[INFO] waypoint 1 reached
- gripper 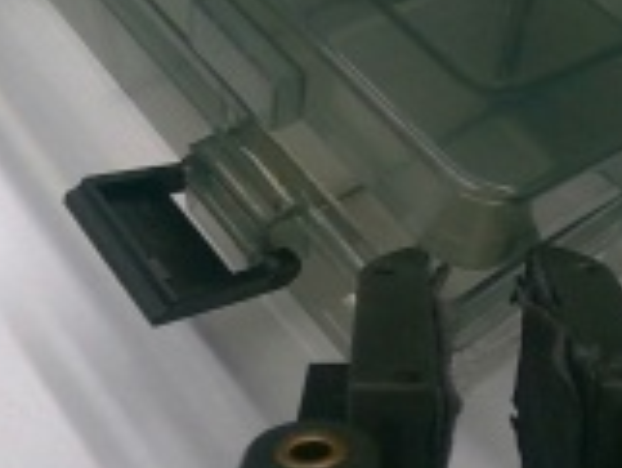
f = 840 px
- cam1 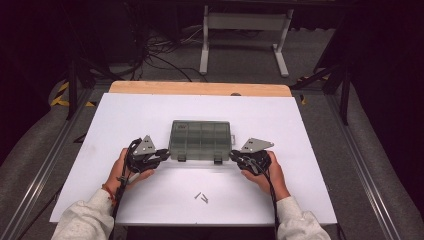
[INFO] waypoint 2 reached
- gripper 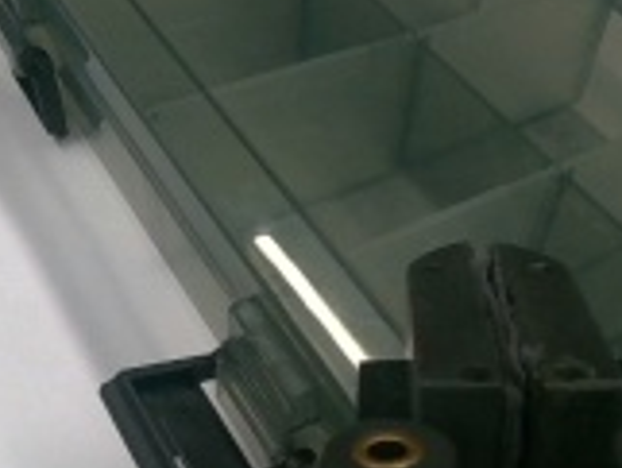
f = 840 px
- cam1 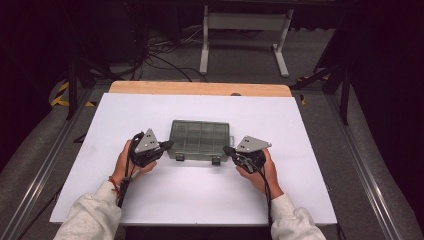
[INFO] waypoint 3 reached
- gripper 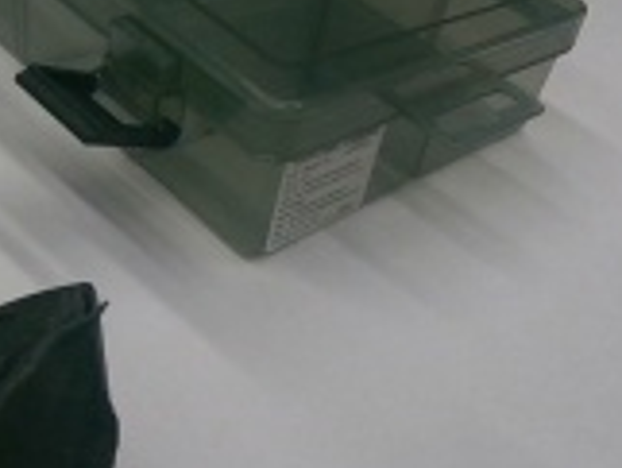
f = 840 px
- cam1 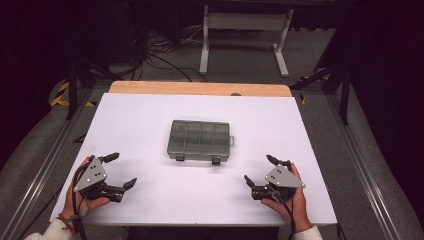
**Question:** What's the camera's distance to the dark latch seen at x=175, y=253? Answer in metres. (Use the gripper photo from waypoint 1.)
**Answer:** 0.128 m

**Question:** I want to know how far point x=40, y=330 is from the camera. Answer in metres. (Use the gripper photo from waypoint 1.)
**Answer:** 0.153 m

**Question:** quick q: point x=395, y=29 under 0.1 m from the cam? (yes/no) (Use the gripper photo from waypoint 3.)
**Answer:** No

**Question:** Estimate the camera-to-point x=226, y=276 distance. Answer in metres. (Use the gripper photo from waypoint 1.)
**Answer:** 0.127 m

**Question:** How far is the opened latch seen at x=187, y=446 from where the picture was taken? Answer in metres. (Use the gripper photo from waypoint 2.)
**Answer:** 0.129 m

